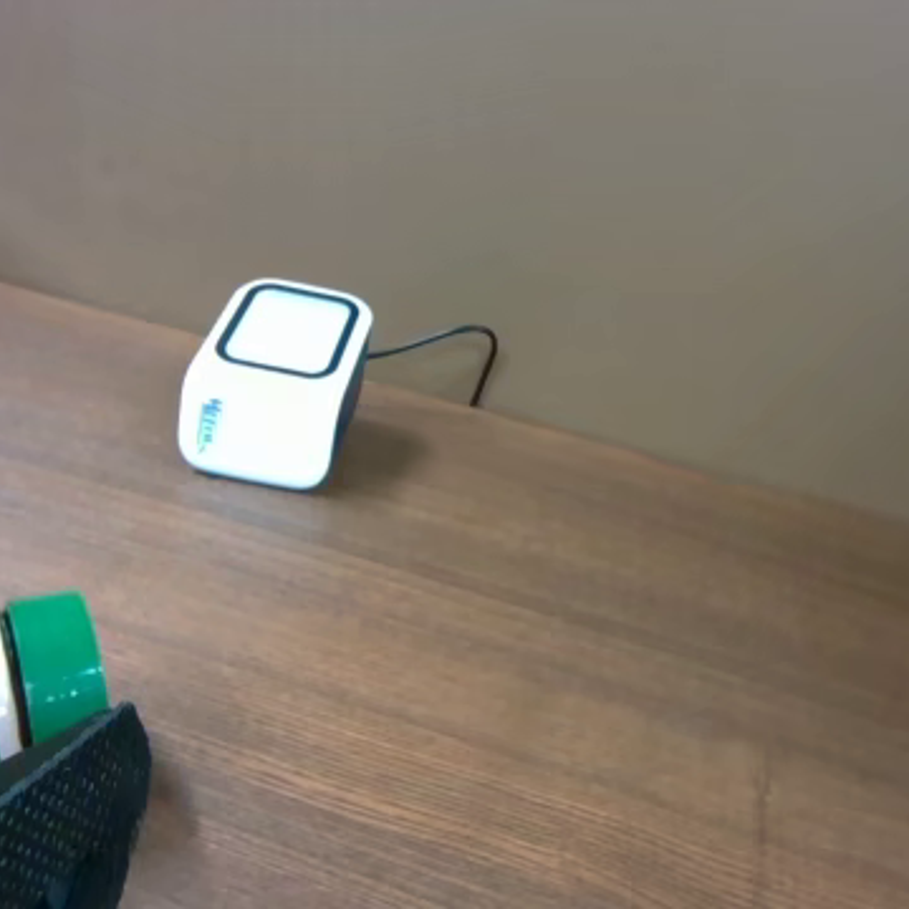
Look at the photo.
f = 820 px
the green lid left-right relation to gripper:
Left.
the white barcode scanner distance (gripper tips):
41.5 cm.
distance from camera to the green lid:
25.5 cm.
